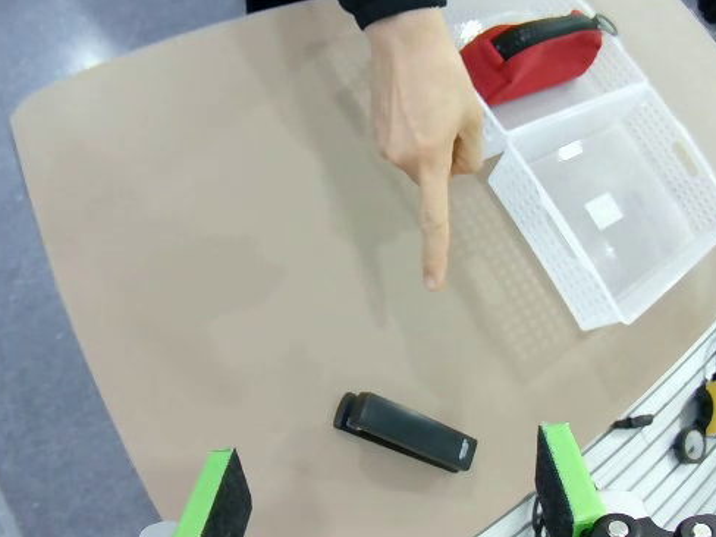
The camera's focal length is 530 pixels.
[INFO] the point at <113, 167> ↔ the point at <392, 121> distance (cm): 27.7
[INFO] camera-to-point at <31, 477> distance (cm): 111.8
[INFO] estimated 3D distance, the point at <322, 244> to the point at <96, 392> (cm): 104.0
[INFO] the point at <31, 477> / the point at <50, 396> distance (cm): 22.4
[INFO] the point at <96, 392> distance from lens (cm): 123.9
[INFO] the point at <50, 396>/the point at <392, 121> closer to camera: point at <392, 121>
[INFO] distance camera to the point at <113, 167> (cm): 47.3
